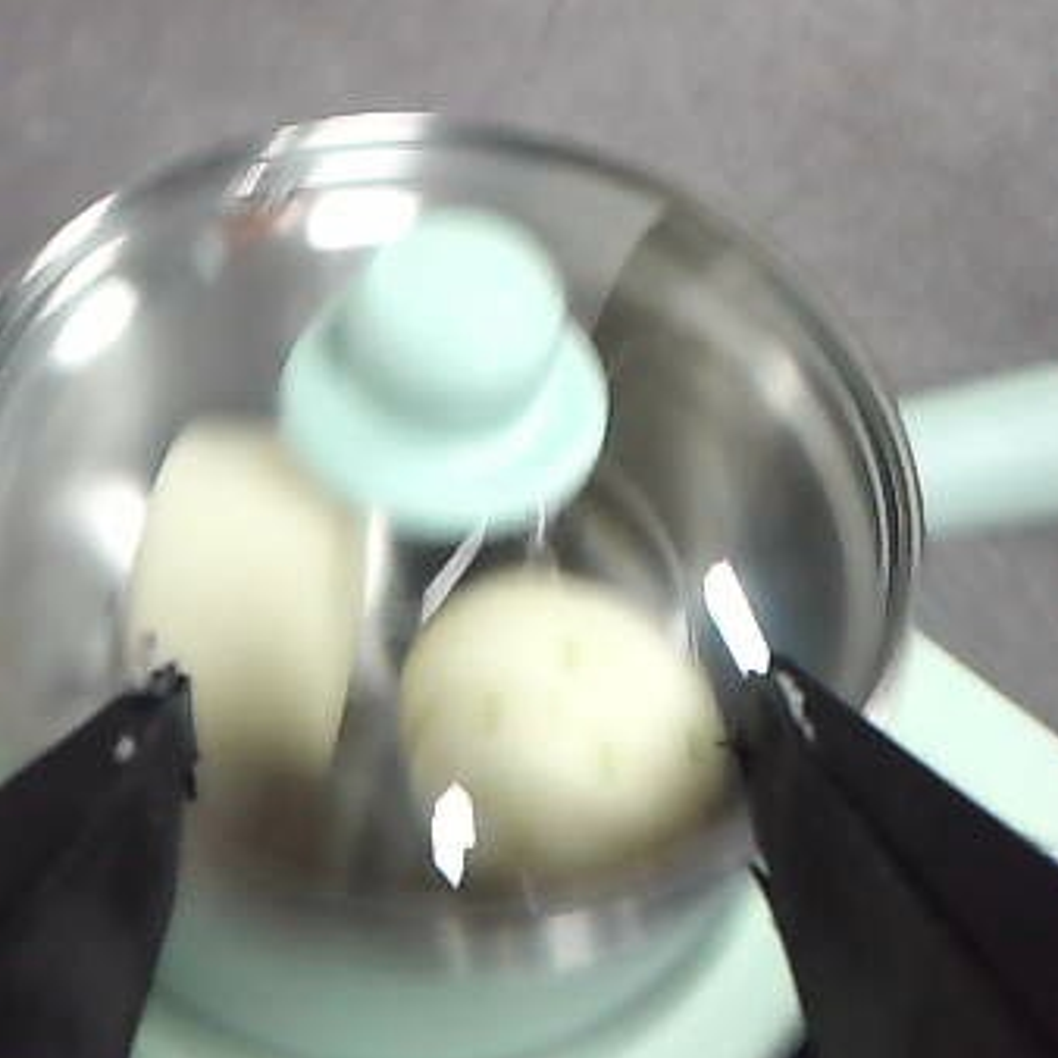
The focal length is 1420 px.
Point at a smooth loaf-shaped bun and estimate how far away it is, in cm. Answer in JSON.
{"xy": [555, 702], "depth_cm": 23.2}
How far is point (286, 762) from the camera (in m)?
0.23
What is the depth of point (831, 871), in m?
0.10
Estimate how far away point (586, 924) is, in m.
0.19
